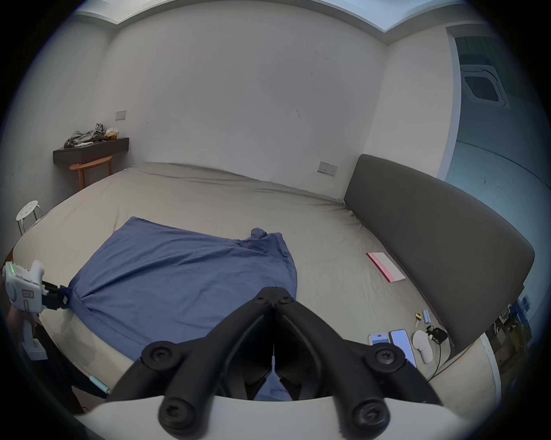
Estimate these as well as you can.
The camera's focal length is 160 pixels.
> Camera-to-spot at (x=362, y=178) range?
118.5 centimetres
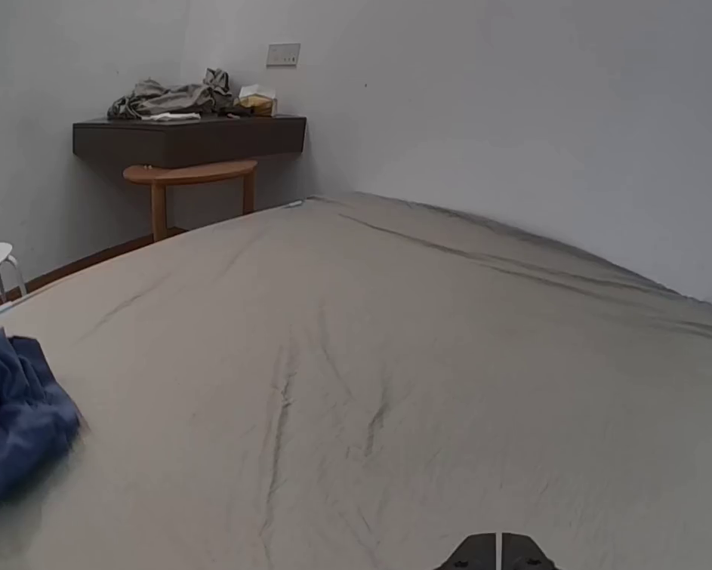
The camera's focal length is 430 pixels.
> Camera-to-spot at (x=311, y=130) range?
165.3 centimetres
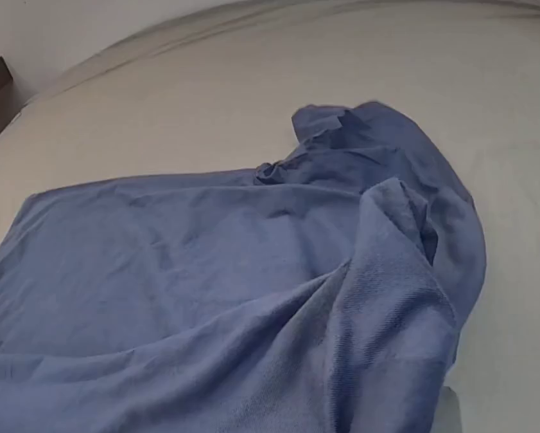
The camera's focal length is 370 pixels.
> Camera-to-spot at (x=131, y=289) range?
32.9 centimetres
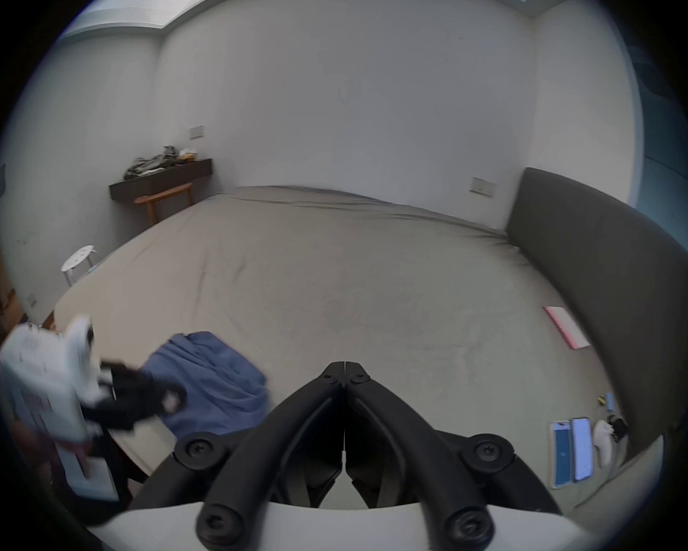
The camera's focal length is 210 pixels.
> Camera-to-spot at (x=279, y=388) range?
30.4 centimetres
